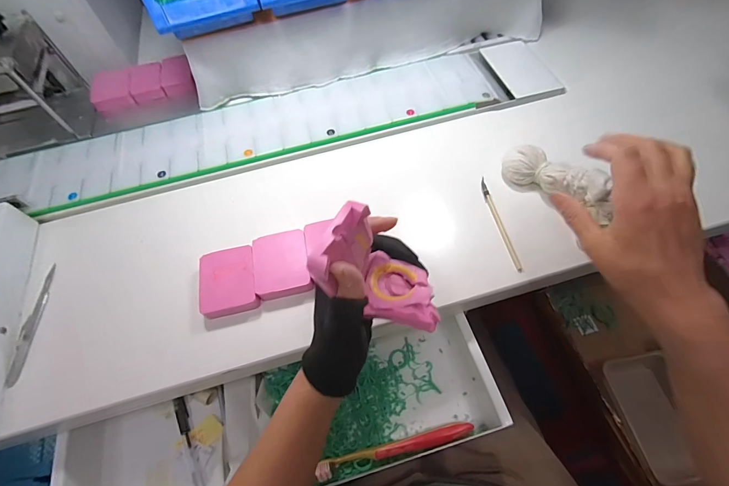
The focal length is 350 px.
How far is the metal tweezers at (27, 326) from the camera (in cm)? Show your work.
Opposite edges: (53, 263), (7, 388)
Actual span parallel to the image plane ≈ 14.5 cm
Span in the image = √((53 - 7)² + (388 - 263)²) = 133 px
Distance from the camera = focal length × actual span / span in the image = 350 × 14.5 / 133 = 38.2 cm
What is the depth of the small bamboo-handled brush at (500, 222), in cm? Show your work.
Opposite edges: (481, 181), (520, 272)
Actual span parallel to the image plane ≈ 11.4 cm
Span in the image = √((520 - 481)² + (272 - 181)²) = 99 px
Distance from the camera = focal length × actual span / span in the image = 350 × 11.4 / 99 = 40.3 cm
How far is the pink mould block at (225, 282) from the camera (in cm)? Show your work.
Opposite edges: (229, 248), (229, 315)
Actual span parallel to the image plane ≈ 7.1 cm
Span in the image = 315 - 248 = 67 px
Distance from the camera = focal length × actual span / span in the image = 350 × 7.1 / 67 = 37.1 cm
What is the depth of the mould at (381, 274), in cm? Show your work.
Opposite edges: (333, 219), (434, 331)
Actual span parallel to the image plane ≈ 11.3 cm
Span in the image = √((434 - 333)² + (331 - 219)²) = 151 px
Distance from the camera = focal length × actual span / span in the image = 350 × 11.3 / 151 = 26.2 cm
